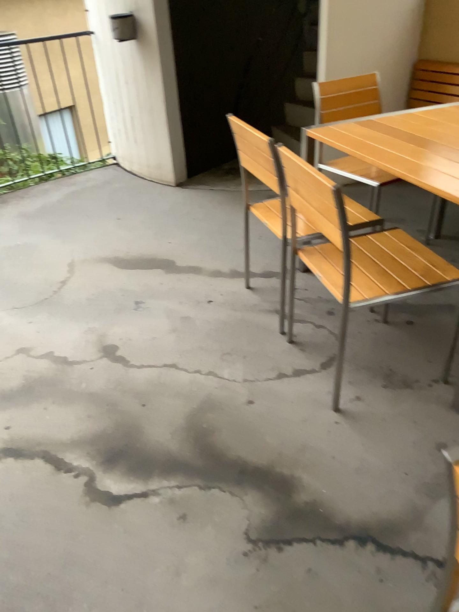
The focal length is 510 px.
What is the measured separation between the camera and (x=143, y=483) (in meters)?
1.61

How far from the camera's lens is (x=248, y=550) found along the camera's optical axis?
1404 mm

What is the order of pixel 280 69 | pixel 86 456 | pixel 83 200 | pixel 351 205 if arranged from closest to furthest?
pixel 86 456
pixel 351 205
pixel 83 200
pixel 280 69

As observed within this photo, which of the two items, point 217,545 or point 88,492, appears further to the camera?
point 88,492

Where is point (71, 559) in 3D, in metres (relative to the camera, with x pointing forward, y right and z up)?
(1.40, -0.43, -0.72)

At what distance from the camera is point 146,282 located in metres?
2.70

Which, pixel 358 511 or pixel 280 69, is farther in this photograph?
pixel 280 69

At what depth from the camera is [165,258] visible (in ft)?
9.59

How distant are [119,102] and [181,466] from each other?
11.0 ft

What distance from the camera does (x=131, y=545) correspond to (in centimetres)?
143

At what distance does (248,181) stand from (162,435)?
1303mm

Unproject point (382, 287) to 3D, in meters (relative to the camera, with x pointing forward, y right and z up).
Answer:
(1.68, 0.51, 0.04)

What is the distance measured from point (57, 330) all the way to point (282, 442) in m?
1.22

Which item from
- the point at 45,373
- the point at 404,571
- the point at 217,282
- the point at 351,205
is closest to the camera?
the point at 404,571

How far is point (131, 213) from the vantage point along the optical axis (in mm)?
3498

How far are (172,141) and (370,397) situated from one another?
2.57 meters

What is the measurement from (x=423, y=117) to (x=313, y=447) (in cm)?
162

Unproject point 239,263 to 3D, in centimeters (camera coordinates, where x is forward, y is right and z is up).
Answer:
(282, 6, 20)

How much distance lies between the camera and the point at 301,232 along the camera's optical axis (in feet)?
6.32

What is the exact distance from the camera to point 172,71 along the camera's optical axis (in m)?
3.56

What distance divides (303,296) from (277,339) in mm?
313

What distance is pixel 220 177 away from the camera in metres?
4.05
